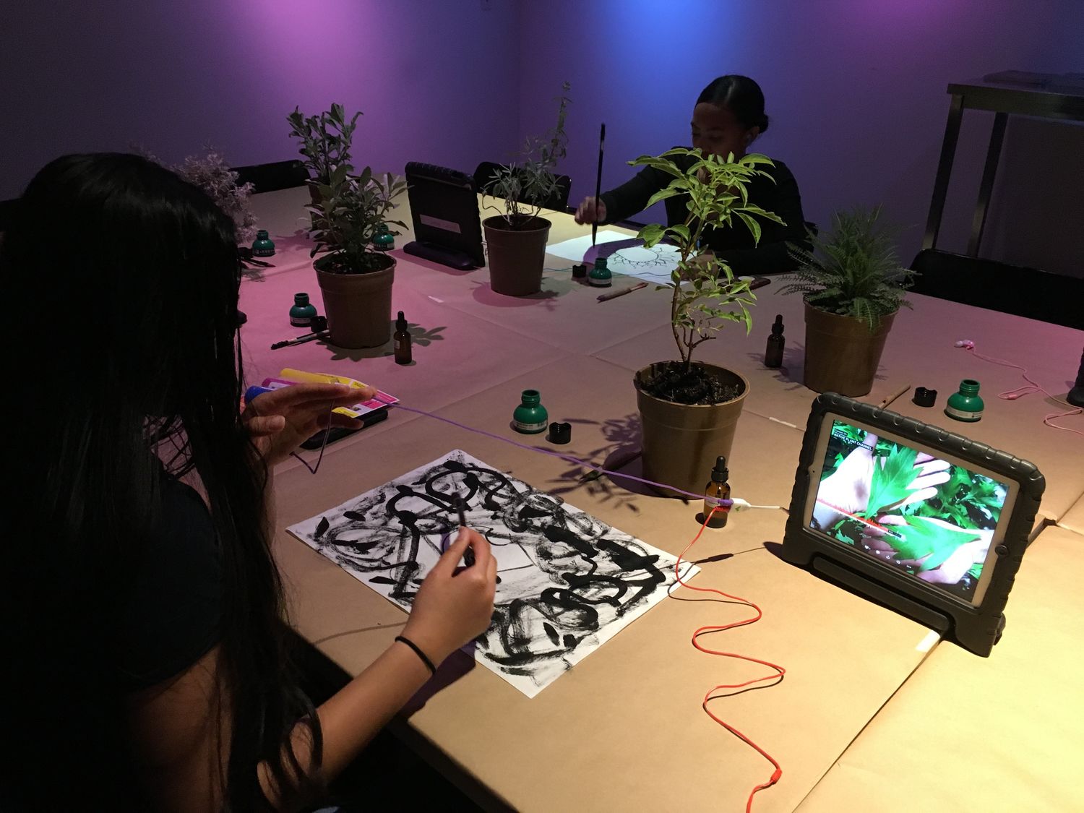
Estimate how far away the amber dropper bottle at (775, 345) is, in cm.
165.8
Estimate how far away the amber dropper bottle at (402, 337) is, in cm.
164.9
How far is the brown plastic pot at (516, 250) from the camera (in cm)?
198.4
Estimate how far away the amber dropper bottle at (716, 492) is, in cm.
115.5
